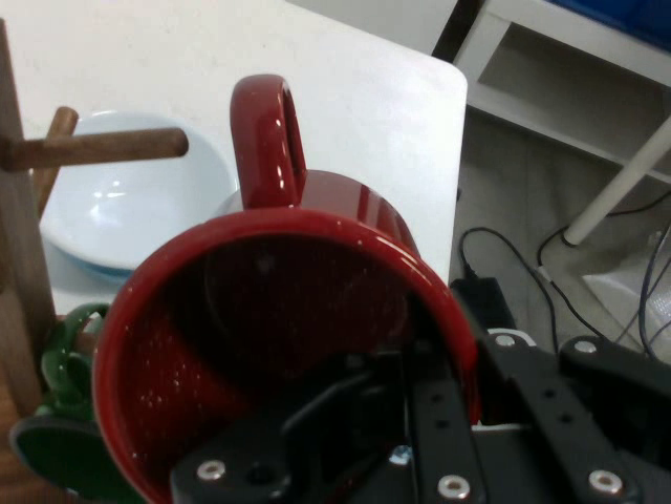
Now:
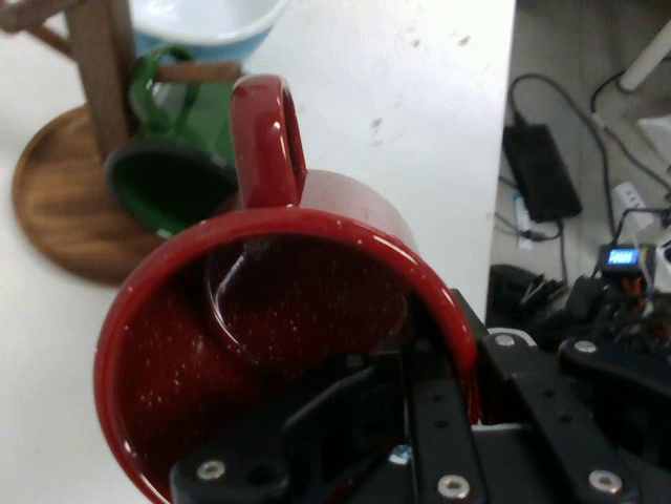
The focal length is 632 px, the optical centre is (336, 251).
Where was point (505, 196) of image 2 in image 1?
hidden
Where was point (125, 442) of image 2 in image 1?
moved
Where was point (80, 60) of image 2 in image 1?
out of view
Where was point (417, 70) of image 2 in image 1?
hidden
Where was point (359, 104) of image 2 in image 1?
hidden
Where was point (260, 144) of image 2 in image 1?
moved
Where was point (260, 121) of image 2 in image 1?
moved
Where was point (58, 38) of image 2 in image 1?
out of view
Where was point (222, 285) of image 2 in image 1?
moved
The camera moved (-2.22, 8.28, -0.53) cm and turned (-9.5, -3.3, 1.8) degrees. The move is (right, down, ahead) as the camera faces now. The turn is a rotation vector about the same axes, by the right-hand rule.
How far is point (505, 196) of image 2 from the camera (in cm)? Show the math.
Match in image 1: hidden, so can't triangulate
Depth by eye ≈ 120.4 cm
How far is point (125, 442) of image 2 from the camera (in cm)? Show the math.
Match in image 1: it moved, so can't triangulate
Depth by eye ≈ 15.9 cm
